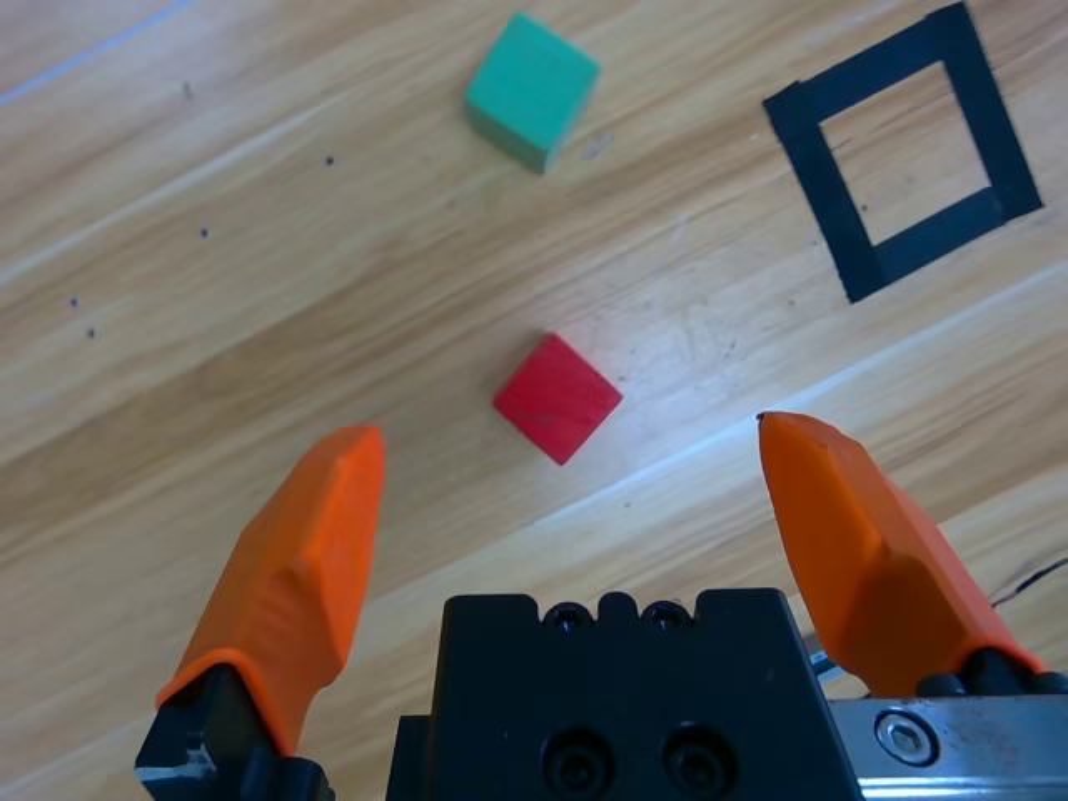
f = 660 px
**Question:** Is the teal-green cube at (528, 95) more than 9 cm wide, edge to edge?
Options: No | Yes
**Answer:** No

